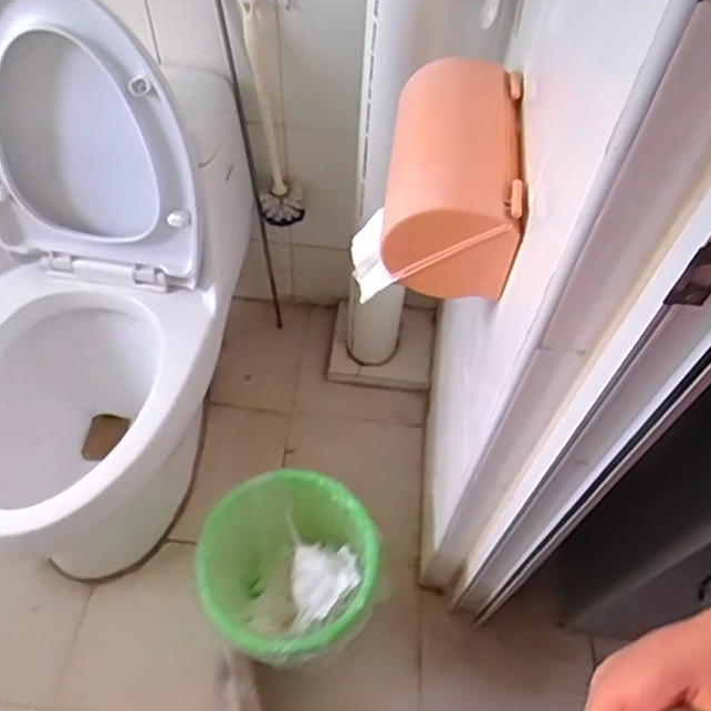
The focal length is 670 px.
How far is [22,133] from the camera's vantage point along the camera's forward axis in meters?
0.974

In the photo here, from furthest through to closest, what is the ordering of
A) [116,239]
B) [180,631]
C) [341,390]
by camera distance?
[341,390]
[180,631]
[116,239]

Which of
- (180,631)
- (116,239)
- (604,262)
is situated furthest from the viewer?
(180,631)

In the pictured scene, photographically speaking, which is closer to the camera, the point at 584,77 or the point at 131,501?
the point at 584,77

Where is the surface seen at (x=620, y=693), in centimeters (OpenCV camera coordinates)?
(16.2, 20.7, 40.9)

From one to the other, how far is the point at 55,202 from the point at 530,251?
2.476ft

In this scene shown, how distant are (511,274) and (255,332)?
886 millimetres

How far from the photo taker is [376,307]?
1.422m

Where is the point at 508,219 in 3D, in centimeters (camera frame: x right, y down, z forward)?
(14.4, -12.9, 63.0)

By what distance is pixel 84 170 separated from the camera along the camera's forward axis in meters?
1.001

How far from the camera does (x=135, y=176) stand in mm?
985

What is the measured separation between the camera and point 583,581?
44.29 inches

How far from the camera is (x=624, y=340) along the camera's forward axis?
55.1 centimetres

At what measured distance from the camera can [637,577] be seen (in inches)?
41.95

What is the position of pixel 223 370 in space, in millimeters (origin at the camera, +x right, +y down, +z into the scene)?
(-281, 33, 1426)

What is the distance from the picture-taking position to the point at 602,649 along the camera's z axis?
1.112 metres

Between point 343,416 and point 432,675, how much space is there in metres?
0.490

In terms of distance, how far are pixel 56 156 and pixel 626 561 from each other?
3.520 ft

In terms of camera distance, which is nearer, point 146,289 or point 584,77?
point 584,77

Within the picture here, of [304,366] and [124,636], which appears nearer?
[124,636]

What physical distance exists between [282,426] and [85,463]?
431 mm

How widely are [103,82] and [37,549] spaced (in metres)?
0.759

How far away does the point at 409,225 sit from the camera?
652mm
